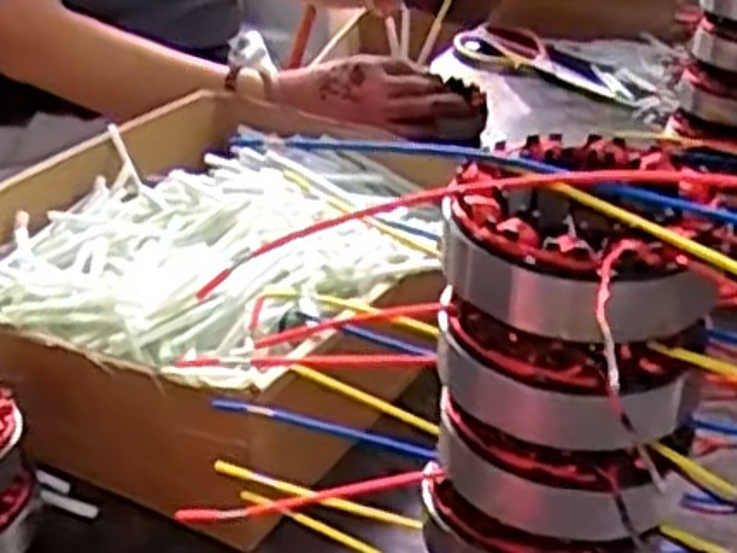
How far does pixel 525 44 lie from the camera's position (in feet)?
3.983

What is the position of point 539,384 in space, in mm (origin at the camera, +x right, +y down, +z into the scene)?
(52, 33, 346)

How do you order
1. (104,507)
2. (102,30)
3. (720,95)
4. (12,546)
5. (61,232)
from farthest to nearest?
(102,30), (720,95), (61,232), (104,507), (12,546)

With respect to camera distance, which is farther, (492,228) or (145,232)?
(145,232)

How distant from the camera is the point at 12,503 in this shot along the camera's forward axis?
0.507m

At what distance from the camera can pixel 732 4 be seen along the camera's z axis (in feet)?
2.694

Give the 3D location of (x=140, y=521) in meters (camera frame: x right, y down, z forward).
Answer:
(-0.109, 0.117, 0.550)

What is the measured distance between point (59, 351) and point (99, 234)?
11.0 cm

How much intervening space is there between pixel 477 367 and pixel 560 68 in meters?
0.818

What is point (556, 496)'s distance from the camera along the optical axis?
371 mm

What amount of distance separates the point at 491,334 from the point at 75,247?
0.334m

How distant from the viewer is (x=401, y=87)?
0.927 meters

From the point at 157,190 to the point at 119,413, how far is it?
0.206 metres

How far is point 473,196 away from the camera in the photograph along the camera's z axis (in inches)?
13.81

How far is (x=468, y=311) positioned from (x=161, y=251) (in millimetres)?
298

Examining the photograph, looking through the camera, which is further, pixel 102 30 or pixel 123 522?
pixel 102 30

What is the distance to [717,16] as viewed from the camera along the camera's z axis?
823mm

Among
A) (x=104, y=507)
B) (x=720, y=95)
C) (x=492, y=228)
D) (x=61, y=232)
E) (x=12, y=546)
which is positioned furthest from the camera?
(x=720, y=95)

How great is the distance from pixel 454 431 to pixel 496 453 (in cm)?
2.1

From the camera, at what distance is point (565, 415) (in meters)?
0.350

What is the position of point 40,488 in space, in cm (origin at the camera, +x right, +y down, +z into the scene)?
(-15.7, 10.1, 54.8)

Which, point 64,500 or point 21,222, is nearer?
point 64,500

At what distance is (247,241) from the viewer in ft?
2.033
